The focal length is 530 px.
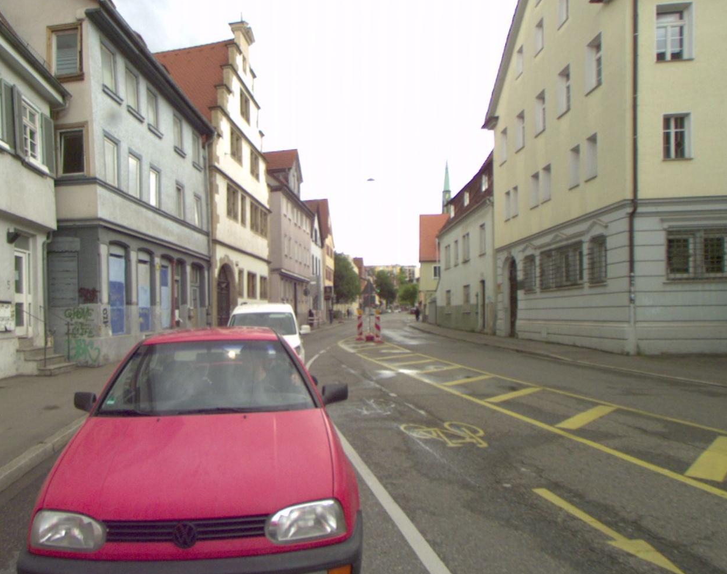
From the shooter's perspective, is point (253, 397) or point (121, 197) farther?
point (121, 197)

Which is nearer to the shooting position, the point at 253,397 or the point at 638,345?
the point at 253,397

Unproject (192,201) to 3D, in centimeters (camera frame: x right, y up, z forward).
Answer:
(-720, 352, 2115)

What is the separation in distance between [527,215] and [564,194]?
3527 millimetres

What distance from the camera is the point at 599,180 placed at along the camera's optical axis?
18957mm

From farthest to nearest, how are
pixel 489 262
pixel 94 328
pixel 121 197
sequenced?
1. pixel 489 262
2. pixel 121 197
3. pixel 94 328

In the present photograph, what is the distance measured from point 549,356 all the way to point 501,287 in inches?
413

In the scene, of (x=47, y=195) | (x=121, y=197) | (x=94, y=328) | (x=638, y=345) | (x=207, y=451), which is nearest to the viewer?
(x=207, y=451)

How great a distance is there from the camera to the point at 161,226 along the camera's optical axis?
1775cm

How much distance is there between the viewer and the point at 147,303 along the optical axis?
16535 millimetres

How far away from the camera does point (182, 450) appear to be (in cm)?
280

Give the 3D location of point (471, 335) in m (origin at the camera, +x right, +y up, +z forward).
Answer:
(5.33, -2.68, 30.25)

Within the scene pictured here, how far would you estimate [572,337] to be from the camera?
67.9 ft

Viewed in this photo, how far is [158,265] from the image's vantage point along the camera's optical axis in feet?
56.3

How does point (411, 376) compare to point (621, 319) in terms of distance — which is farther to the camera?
point (621, 319)

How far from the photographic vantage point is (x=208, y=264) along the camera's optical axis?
2286 cm

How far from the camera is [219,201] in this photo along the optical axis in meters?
24.0

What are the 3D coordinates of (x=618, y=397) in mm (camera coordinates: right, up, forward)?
(4493, -2068, 10804)

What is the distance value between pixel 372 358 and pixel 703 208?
10.3 m

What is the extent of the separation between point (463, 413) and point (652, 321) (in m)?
11.0

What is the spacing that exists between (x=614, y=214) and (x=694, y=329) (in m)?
3.99

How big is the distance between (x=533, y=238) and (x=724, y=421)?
53.0ft

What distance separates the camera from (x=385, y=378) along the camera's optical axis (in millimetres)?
13035
